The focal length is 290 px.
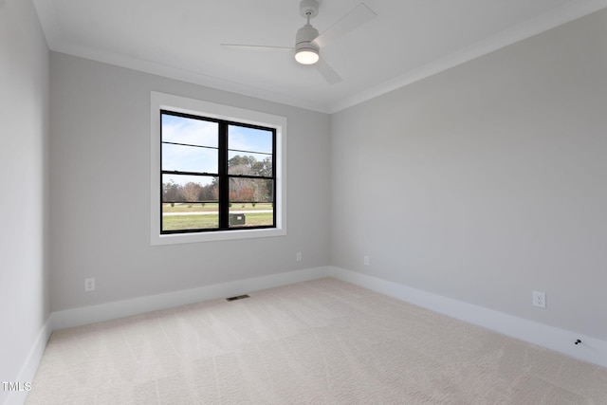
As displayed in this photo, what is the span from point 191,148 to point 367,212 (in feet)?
7.96

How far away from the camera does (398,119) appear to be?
3.51 metres

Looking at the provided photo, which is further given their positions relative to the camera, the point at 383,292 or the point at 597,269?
the point at 383,292

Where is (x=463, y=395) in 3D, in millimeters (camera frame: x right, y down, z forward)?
(971, 1175, 1735)

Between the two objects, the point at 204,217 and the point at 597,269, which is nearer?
the point at 597,269

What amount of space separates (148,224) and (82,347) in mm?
1226

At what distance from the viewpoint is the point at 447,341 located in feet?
7.91

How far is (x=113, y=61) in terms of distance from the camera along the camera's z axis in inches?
113

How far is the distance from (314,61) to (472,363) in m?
2.56

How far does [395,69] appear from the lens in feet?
10.6

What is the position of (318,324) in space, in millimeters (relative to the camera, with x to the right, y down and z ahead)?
(141, 1175, 2744)

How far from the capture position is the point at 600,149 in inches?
81.9

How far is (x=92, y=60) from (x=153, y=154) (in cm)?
101

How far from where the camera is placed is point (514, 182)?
8.30 ft

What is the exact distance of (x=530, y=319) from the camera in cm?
241

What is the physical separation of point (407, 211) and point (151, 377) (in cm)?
292

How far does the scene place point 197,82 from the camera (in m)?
3.37

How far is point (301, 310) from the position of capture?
10.2ft

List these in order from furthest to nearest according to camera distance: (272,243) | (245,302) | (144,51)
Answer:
(272,243), (245,302), (144,51)

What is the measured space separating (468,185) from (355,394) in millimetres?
2184

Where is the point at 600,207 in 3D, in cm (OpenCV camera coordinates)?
(217, 3, 209)

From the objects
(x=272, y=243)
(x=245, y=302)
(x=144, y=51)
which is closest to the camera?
(x=144, y=51)
